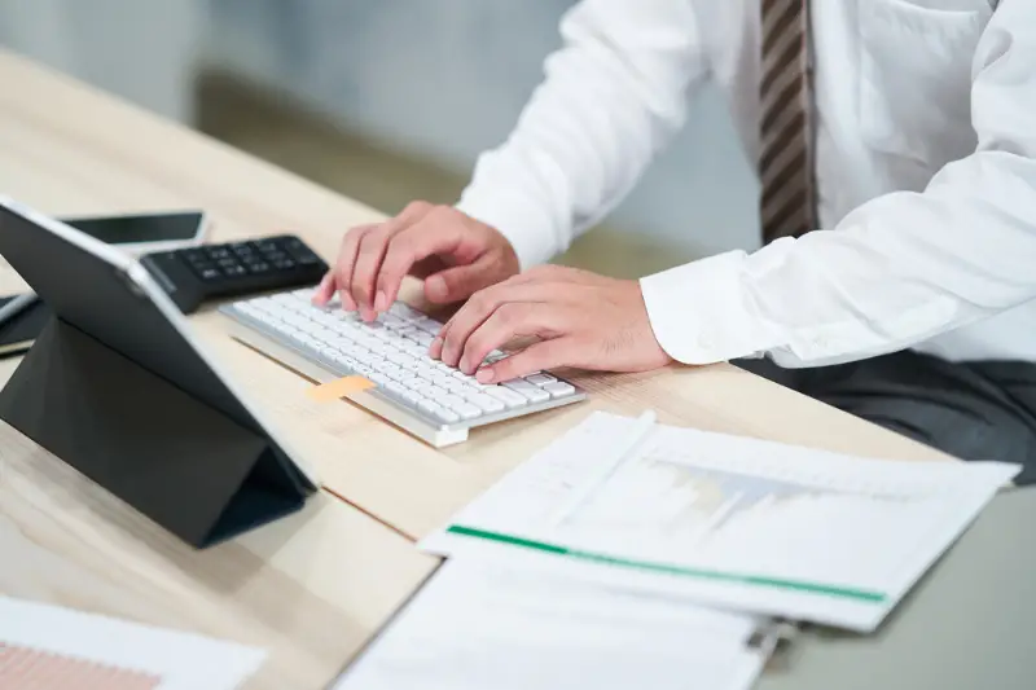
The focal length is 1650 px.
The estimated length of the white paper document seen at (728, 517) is 31.1 cm.
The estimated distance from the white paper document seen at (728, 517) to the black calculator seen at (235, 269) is 46.8 cm.
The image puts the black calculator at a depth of 124.2 cm.
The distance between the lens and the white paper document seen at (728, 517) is 95.4 cm.
